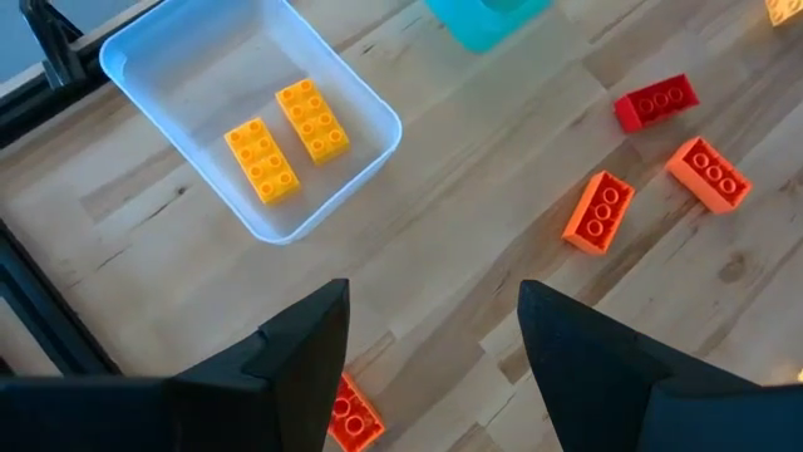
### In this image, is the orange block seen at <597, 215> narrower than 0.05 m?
yes

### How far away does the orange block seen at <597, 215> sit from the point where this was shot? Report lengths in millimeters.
Roughly 338 mm from the viewpoint.

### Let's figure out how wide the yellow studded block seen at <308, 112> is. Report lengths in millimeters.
Around 34 mm, I'd say.

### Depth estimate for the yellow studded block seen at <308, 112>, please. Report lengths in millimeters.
The yellow studded block seen at <308, 112> sits about 330 mm away.

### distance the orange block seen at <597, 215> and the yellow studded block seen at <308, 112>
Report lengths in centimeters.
Around 25.4 cm, point to point.

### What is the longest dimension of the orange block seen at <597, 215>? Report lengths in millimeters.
I make the orange block seen at <597, 215> about 69 mm.

